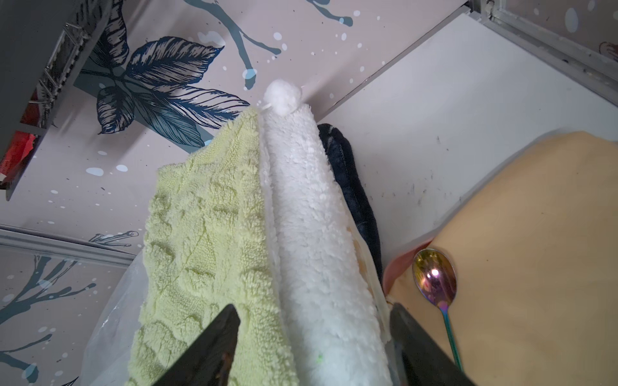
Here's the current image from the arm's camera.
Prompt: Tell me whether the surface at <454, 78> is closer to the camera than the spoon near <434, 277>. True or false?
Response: false

